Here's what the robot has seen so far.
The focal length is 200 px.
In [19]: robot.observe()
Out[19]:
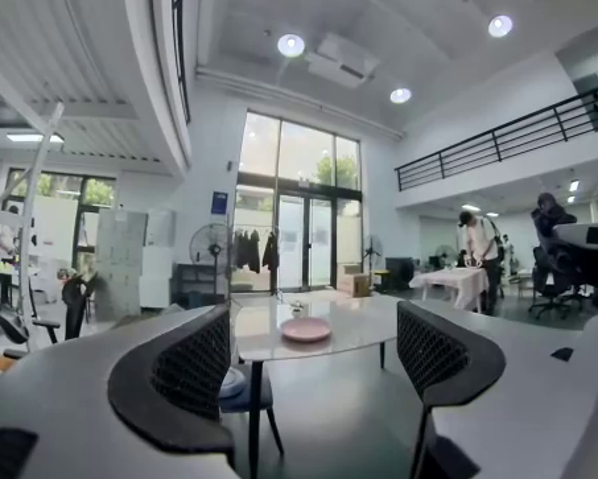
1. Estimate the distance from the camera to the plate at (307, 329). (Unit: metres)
About 0.93 meters.
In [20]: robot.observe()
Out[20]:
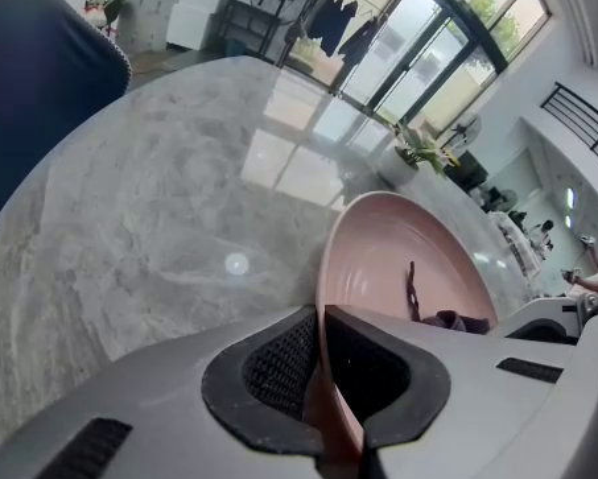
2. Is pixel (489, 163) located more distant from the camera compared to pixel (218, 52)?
Yes.
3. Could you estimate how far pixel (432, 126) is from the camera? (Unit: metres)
About 2.91 meters.
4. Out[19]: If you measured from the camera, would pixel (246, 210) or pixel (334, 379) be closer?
Pixel (334, 379).
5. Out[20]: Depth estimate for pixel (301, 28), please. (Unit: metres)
About 1.54 meters.
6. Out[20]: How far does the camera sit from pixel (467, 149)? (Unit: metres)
About 3.03 meters.
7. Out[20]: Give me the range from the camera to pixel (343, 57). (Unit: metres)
About 2.11 meters.
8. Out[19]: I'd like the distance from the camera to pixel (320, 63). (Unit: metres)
About 3.34 meters.
